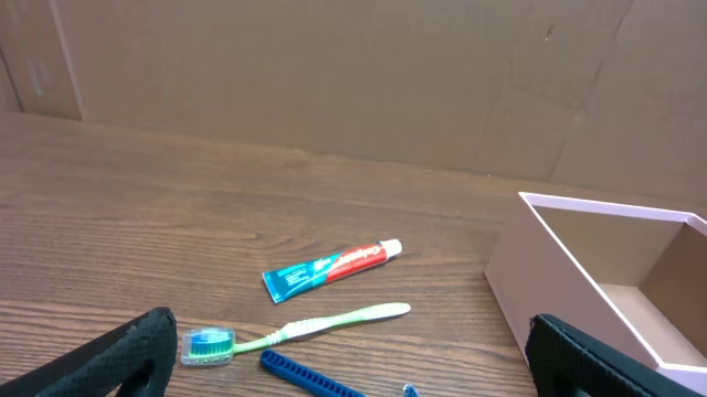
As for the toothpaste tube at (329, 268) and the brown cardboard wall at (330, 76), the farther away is the brown cardboard wall.
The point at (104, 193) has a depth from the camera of 420mm.
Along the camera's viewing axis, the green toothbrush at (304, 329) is 286mm out.
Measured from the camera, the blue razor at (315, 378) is 248mm away.
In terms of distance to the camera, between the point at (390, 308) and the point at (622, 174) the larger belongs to the point at (622, 174).
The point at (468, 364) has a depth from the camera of 288mm.
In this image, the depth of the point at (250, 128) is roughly 592mm.
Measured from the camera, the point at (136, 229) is 374mm away.
